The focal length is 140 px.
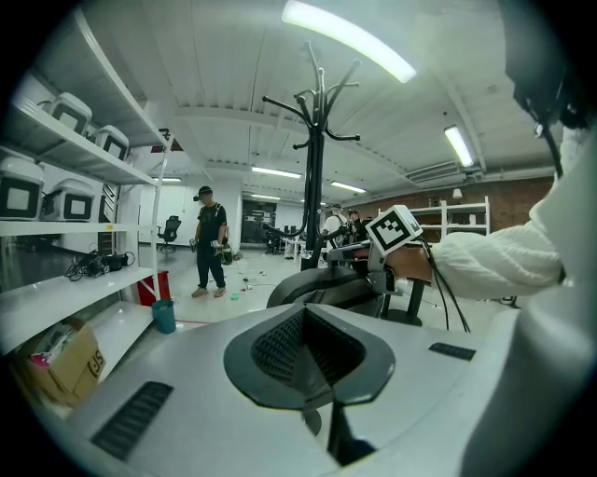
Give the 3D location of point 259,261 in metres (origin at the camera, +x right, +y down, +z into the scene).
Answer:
(-1.350, 0.758, 4.486)

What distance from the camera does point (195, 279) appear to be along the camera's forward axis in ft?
7.91

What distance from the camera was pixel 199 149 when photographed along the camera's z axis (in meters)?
2.56

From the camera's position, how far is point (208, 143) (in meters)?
2.45

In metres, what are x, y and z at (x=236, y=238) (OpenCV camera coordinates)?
(-2.241, 0.023, 4.646)

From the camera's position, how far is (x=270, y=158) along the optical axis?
3.23 m

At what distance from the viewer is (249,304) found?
6.267 ft

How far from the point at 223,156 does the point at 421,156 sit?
183.43 inches

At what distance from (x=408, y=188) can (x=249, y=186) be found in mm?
5349

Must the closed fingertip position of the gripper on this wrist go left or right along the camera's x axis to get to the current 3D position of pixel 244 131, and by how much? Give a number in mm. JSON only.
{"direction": "left", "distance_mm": 1062}

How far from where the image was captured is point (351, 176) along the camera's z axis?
3836mm

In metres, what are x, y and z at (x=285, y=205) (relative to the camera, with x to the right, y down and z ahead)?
(-0.583, -1.276, 5.346)

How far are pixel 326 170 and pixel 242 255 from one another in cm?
398.7

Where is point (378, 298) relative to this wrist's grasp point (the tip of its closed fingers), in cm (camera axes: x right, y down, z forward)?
(15.4, 7.3, 15.1)

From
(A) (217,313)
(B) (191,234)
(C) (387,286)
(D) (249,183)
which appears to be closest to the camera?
(C) (387,286)

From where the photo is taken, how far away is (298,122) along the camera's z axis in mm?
1944

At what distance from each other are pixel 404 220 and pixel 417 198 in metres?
4.46

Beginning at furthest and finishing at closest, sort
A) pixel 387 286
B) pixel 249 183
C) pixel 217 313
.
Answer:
pixel 249 183 > pixel 217 313 > pixel 387 286

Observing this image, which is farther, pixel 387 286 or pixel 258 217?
pixel 258 217

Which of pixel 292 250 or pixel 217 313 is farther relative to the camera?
pixel 292 250

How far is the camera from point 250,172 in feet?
12.37

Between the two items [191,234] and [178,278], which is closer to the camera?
[178,278]

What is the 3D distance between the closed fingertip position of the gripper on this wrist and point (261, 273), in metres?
3.48

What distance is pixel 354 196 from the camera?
4.91 metres

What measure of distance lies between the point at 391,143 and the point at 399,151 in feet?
1.20

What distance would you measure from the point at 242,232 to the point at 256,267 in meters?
2.07

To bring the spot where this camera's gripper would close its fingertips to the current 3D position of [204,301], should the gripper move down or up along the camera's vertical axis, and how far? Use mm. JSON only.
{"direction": "down", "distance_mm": 892}
